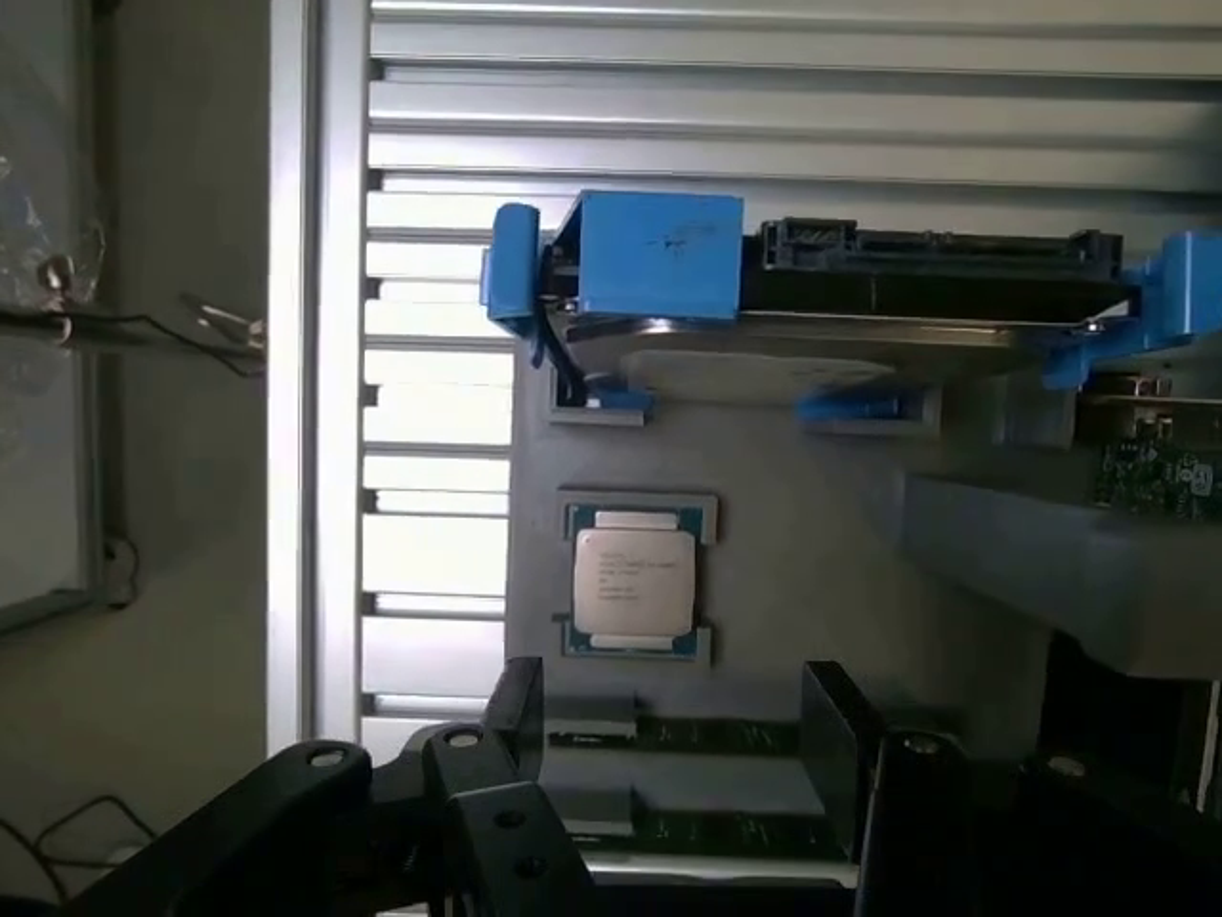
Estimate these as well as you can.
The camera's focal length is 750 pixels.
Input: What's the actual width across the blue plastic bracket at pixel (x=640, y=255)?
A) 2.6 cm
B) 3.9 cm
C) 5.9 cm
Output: A) 2.6 cm
